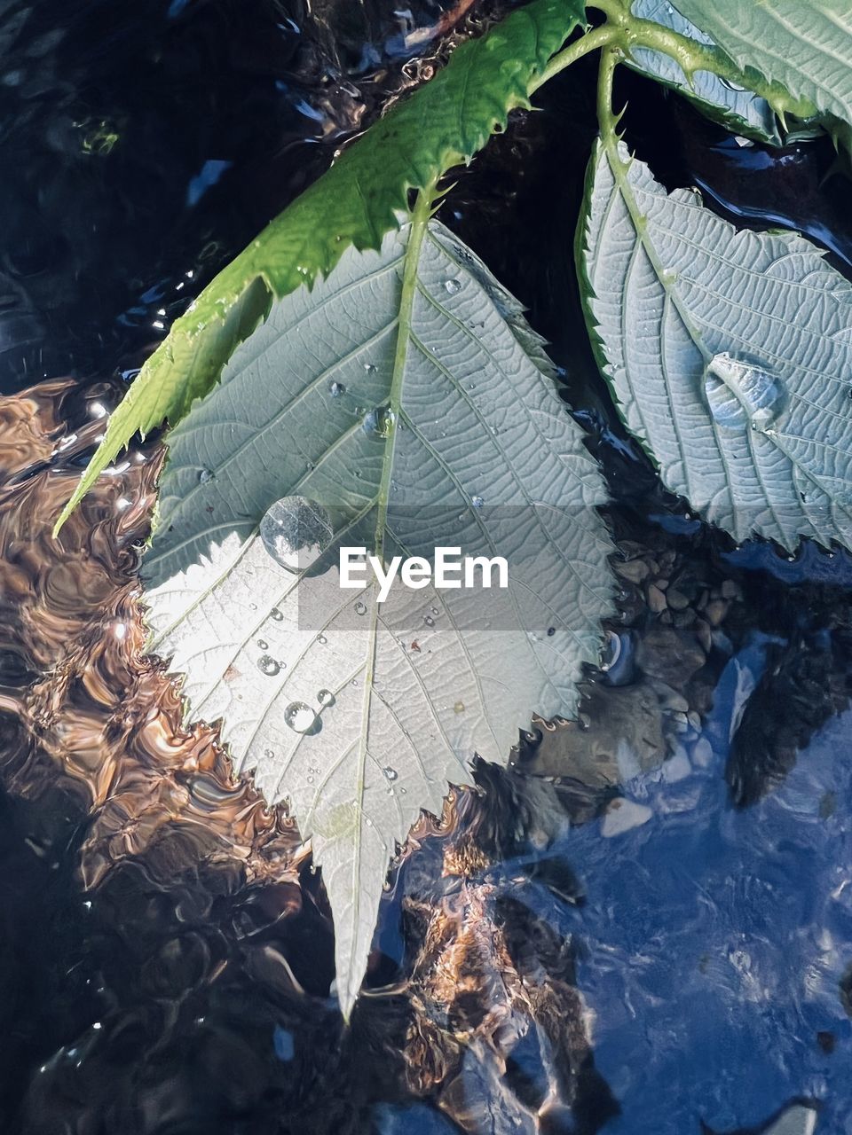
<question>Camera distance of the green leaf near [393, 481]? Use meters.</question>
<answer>0.142 meters.</answer>
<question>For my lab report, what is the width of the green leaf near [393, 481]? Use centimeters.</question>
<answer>About 4.7 centimeters.</answer>
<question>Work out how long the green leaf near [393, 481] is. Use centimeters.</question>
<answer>I make the green leaf near [393, 481] about 8.3 centimeters.</answer>
